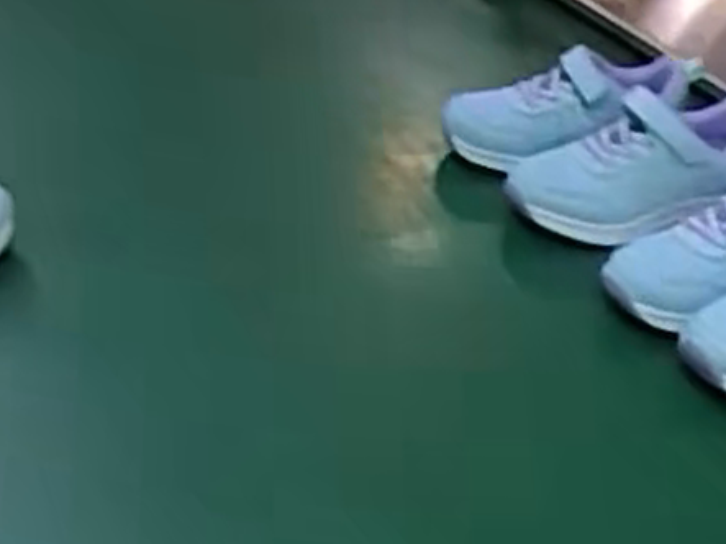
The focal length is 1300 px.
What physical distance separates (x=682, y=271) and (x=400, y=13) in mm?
716

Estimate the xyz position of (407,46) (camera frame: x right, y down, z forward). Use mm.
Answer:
(48, -245, 1407)

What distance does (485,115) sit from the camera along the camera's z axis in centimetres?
91.7

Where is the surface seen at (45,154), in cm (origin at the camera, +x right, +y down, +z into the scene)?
(-45.4, -16.8, 185.3)

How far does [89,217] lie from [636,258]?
1224mm

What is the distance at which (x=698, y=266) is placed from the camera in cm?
76.1

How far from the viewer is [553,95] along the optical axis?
906 mm

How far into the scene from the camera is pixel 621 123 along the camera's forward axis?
0.863 m

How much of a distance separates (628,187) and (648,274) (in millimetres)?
93

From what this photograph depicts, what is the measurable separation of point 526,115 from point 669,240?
0.168 m

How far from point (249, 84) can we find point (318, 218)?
0.669ft

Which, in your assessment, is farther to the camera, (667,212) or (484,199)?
(484,199)

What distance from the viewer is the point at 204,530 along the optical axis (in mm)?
696

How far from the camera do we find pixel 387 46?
4.751 feet

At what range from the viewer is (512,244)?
33.98 inches

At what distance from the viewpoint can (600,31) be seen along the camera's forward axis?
1123 millimetres

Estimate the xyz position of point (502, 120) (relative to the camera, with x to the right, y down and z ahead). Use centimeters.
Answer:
(9.8, -10.7, 91.1)

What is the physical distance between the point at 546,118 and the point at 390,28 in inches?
22.06

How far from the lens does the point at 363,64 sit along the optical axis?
1516 millimetres
